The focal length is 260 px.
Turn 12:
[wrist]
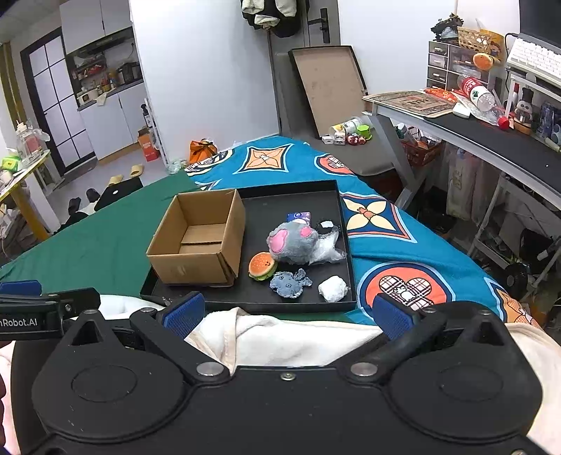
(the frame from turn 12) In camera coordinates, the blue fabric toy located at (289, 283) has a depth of 43 cm.
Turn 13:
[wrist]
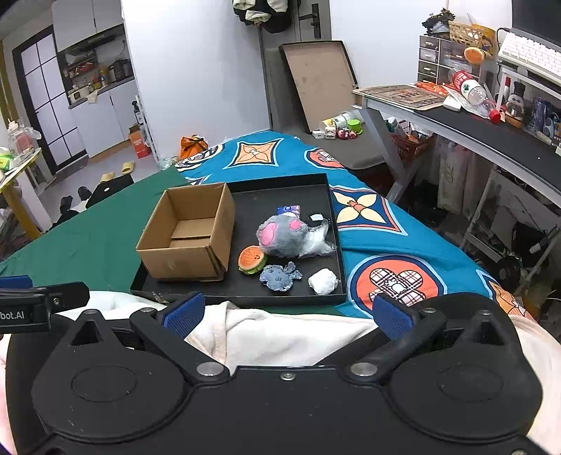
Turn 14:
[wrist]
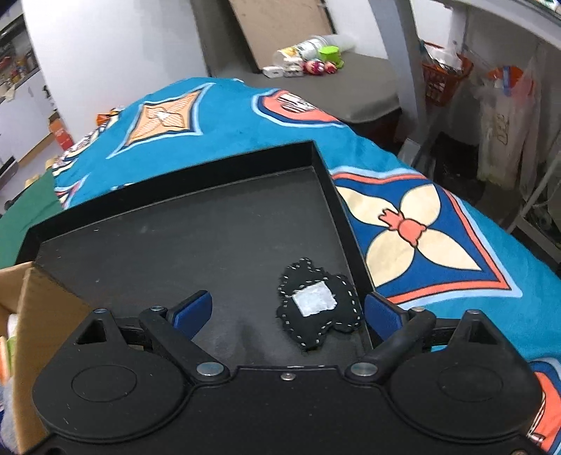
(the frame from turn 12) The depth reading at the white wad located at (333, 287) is 41 cm.
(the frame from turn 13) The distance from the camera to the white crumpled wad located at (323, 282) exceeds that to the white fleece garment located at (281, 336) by 7 cm.
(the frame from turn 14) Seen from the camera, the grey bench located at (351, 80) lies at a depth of 47 cm.
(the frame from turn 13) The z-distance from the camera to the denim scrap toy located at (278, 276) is 43 cm.
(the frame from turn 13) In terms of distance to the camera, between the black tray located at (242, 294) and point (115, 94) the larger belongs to point (115, 94).
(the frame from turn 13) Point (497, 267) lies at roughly 59 cm from the camera.
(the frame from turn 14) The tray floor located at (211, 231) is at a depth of 22 cm.
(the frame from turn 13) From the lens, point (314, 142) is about 91 cm away.
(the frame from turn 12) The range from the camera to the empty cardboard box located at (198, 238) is 55 cm.
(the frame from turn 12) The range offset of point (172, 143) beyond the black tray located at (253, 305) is 117 cm.
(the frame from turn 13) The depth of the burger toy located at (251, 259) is 45 cm.
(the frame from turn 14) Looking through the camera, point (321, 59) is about 52 cm away.
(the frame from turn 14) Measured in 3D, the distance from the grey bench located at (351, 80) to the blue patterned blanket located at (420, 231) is 41 cm.
